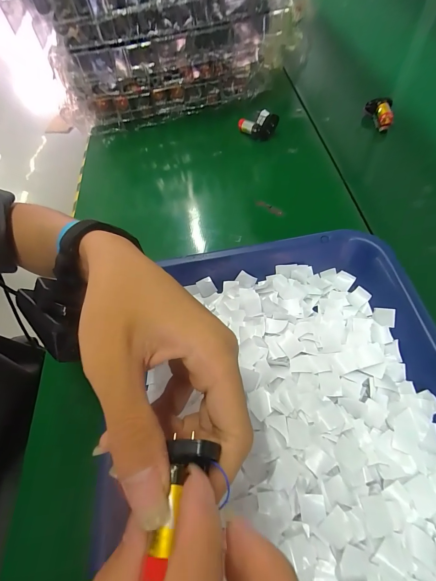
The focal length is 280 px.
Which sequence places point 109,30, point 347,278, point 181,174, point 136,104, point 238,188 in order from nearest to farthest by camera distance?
1. point 347,278
2. point 109,30
3. point 136,104
4. point 181,174
5. point 238,188

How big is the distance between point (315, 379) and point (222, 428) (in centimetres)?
11.6

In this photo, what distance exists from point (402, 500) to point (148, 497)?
0.166 metres

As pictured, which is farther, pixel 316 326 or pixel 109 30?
pixel 109 30

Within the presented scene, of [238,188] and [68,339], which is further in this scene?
[238,188]

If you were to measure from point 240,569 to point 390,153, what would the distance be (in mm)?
1650

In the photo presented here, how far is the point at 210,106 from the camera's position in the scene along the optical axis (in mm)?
432

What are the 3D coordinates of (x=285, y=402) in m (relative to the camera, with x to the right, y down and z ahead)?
(0.049, 0.082, 0.204)

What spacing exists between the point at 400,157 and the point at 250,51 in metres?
1.278

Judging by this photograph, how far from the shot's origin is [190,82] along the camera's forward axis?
0.398m

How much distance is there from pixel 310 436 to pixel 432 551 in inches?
3.30

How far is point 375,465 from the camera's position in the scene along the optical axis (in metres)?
0.184

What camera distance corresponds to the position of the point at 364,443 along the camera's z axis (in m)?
0.189

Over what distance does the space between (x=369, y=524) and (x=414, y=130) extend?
1581 millimetres

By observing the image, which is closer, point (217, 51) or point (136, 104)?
point (217, 51)

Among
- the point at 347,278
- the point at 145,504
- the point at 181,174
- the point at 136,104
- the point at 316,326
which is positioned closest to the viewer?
the point at 145,504

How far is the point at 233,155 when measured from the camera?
0.453 meters

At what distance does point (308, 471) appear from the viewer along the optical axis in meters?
0.182

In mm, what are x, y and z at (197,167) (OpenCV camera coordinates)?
(-35, -213, 482)

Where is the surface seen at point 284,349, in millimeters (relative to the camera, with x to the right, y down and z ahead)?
(54, 48, 226)

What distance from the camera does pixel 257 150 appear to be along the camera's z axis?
42.3 centimetres

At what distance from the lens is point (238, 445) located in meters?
0.118

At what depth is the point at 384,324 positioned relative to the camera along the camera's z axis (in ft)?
0.759
